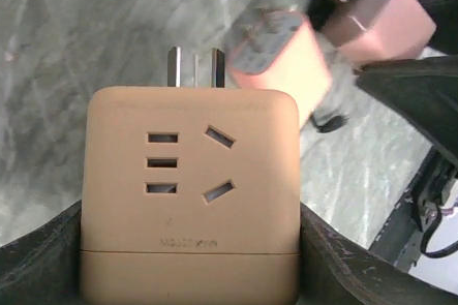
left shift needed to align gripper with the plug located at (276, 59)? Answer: no
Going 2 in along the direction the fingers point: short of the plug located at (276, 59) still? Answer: yes
